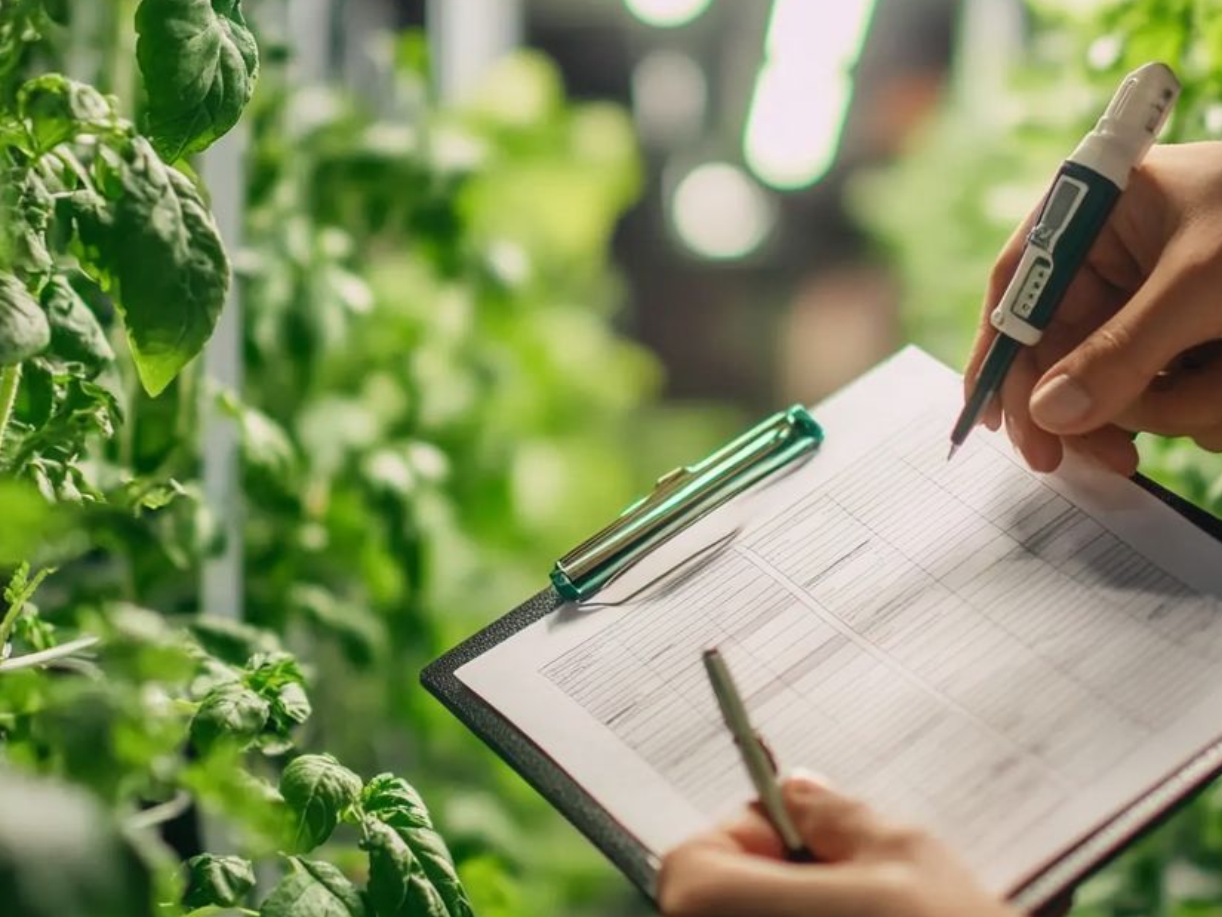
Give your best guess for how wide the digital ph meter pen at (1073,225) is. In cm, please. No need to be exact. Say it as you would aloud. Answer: Two centimetres
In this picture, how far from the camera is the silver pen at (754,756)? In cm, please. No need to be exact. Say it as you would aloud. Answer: Sixty-one centimetres
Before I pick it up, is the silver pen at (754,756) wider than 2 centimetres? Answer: Nope
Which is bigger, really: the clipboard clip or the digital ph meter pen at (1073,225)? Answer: The digital ph meter pen
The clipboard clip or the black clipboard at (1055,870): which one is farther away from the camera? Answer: The clipboard clip
